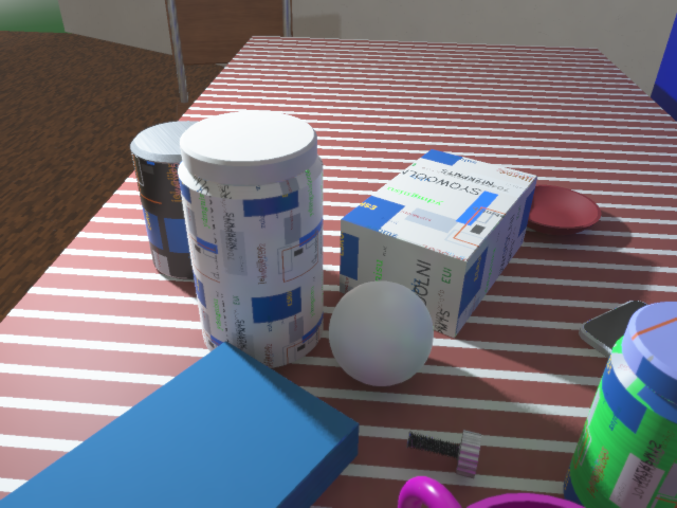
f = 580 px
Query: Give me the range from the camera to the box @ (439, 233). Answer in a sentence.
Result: It's 16.1 inches away.
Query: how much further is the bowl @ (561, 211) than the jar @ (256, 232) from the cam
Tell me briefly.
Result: Estimated 9.6 inches.
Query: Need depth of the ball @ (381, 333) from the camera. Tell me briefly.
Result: About 13.4 inches from the camera.
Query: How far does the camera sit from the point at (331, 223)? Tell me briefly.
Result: Roughly 21.7 inches from the viewpoint.
